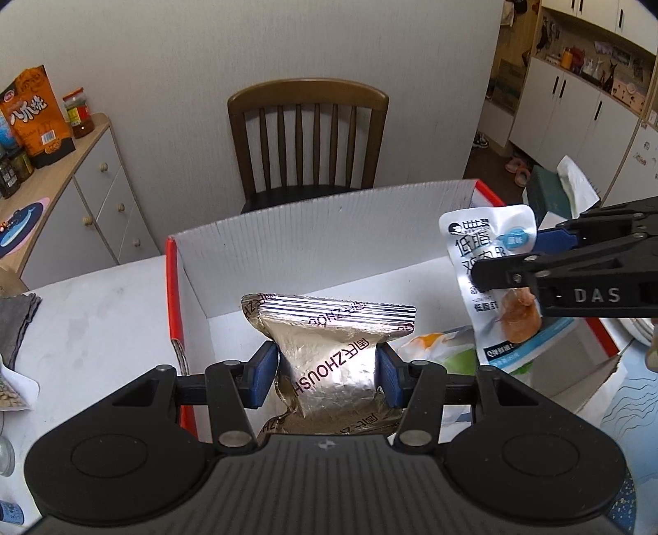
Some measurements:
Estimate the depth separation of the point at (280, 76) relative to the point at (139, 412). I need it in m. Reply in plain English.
The gap is 0.680m.
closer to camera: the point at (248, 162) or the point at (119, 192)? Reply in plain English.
The closer one is the point at (119, 192).
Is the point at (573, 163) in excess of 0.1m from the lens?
Yes
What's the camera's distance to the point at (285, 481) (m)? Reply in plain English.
0.047m.
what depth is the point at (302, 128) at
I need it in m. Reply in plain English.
I'd say 0.882m.
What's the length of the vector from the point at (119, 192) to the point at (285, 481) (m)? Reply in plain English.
They're about 0.932m apart.
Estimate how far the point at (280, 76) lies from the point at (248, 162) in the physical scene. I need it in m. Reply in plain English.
0.286m
